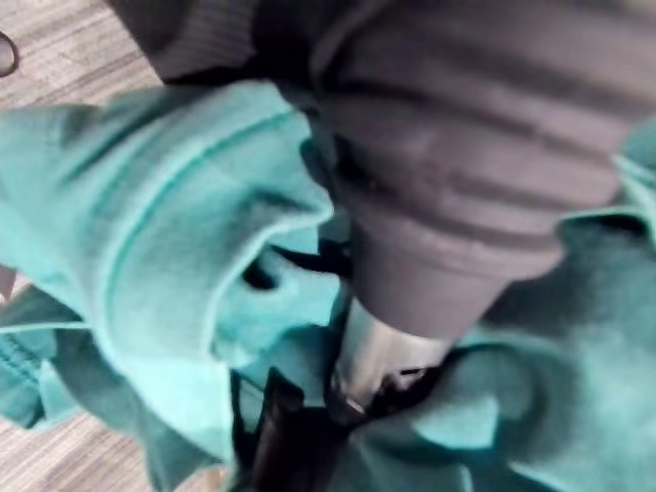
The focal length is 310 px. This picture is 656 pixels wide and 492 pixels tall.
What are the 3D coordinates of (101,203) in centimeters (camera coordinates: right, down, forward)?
(-5.2, -1.1, 7.0)

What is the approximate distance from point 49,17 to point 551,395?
0.66 meters

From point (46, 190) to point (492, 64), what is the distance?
0.311ft

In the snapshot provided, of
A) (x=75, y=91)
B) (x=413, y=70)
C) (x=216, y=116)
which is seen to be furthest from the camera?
(x=75, y=91)

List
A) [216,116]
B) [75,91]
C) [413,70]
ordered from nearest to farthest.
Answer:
[413,70] → [216,116] → [75,91]

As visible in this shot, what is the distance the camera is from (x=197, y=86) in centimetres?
7.1

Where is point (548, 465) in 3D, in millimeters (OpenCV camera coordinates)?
(46, 46, 67)

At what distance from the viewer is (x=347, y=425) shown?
8.1 centimetres

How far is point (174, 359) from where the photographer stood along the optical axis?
75 mm

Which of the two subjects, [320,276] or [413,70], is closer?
[413,70]

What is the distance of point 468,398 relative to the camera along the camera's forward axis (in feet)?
0.24

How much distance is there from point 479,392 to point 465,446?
0.01 metres

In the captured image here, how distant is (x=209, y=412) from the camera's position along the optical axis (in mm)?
81

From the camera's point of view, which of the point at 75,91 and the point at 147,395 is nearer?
the point at 147,395

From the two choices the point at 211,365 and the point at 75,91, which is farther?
the point at 75,91

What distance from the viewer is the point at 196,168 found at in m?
0.07

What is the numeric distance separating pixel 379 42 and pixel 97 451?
88.9cm

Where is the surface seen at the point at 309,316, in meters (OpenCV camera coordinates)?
(-0.007, 0.016, 0.082)

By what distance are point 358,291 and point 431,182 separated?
0.03 m

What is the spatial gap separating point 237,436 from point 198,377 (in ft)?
0.08

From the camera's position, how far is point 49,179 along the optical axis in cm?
7.3

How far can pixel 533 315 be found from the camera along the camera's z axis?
72 millimetres

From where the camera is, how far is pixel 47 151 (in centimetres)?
7.3
